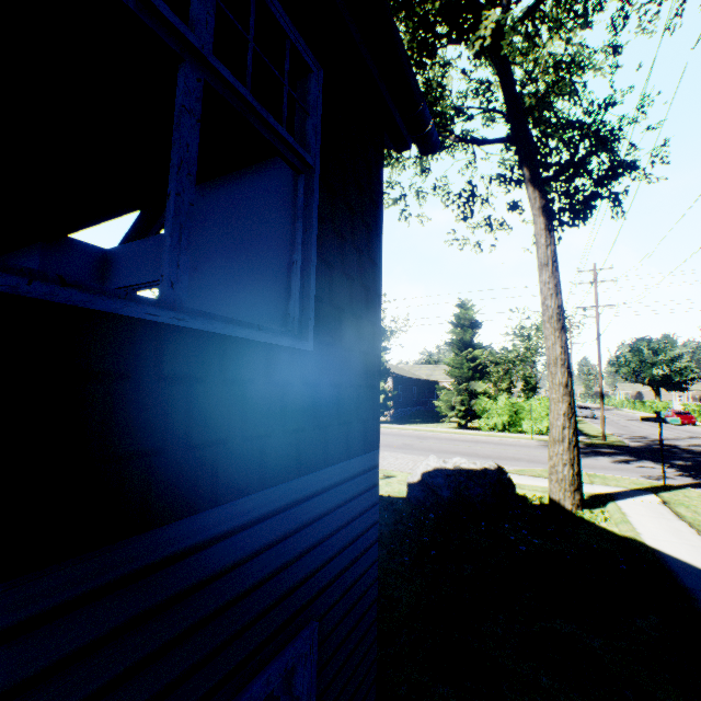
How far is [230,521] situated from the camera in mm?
1691

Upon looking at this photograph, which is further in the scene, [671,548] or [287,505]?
[671,548]

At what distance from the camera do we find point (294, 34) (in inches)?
88.8

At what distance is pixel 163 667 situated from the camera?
137 centimetres

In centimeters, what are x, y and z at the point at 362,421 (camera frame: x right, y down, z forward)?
(10, 60, 300)

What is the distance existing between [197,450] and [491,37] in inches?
526

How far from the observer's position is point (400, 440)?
21.3 metres

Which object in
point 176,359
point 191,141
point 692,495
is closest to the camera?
point 176,359

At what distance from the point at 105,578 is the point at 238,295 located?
3.29 metres

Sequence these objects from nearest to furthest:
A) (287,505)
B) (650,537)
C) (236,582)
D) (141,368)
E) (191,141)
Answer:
1. (141,368)
2. (191,141)
3. (236,582)
4. (287,505)
5. (650,537)

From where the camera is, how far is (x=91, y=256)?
294 inches

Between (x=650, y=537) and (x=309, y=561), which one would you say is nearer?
(x=309, y=561)

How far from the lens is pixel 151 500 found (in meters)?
1.35

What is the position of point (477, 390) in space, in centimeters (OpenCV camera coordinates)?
(995, 315, 2758)

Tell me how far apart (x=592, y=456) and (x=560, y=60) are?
17009 millimetres

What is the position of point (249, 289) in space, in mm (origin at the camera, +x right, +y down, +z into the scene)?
(-1171, -703, 4051)

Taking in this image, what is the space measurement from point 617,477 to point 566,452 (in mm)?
5476

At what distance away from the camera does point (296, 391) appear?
86.1 inches

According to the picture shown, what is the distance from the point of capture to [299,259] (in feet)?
7.70

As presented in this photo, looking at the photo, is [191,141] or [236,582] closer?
[191,141]

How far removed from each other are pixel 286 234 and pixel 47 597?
3479mm

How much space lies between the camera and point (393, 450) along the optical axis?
58.0 feet

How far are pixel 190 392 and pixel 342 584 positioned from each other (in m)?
2.02
